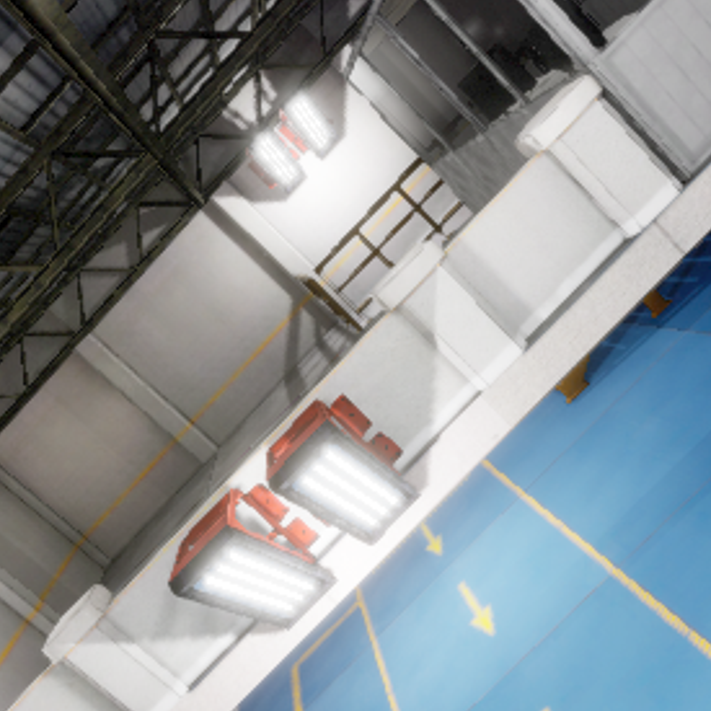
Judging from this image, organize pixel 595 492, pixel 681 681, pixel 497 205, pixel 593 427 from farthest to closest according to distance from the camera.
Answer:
pixel 593 427, pixel 595 492, pixel 681 681, pixel 497 205

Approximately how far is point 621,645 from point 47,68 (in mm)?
9190

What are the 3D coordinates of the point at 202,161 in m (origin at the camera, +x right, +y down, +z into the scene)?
(-3.31, -4.01, 17.93)

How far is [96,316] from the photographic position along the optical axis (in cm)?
1788

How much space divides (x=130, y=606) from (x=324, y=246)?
41.1 feet

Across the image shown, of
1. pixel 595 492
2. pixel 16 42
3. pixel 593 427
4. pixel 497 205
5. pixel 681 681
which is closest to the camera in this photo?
pixel 497 205

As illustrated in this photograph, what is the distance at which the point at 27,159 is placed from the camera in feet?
33.5

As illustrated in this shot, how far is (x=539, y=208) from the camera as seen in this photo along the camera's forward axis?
687 centimetres

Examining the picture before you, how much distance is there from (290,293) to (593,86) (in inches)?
479

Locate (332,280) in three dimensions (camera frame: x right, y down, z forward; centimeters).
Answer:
(-58, -154, 1847)

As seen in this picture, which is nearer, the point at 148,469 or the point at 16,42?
the point at 16,42

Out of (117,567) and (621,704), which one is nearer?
(621,704)

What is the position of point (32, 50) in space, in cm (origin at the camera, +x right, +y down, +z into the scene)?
(-307, -282, 794)

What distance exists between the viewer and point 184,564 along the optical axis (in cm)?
560

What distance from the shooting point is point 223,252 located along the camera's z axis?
18.1m

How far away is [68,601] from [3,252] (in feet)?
24.0

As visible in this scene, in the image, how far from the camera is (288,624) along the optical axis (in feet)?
22.0

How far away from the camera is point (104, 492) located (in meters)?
18.3

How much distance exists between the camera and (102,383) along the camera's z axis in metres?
18.1

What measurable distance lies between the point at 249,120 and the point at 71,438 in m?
7.93

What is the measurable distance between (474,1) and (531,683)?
13864mm

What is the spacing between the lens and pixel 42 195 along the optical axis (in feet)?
39.1

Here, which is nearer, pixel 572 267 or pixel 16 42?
pixel 572 267
